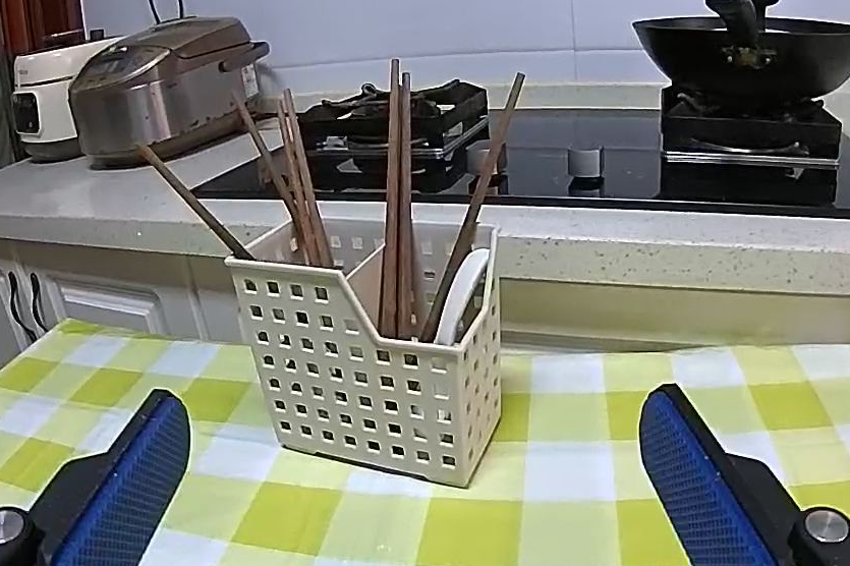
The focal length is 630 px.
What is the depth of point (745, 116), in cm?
61.2
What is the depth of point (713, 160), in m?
0.628
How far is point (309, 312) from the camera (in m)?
0.358
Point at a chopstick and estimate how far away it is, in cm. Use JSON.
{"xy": [499, 140], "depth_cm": 38.7}
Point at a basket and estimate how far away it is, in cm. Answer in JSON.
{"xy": [402, 406], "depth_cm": 35.9}
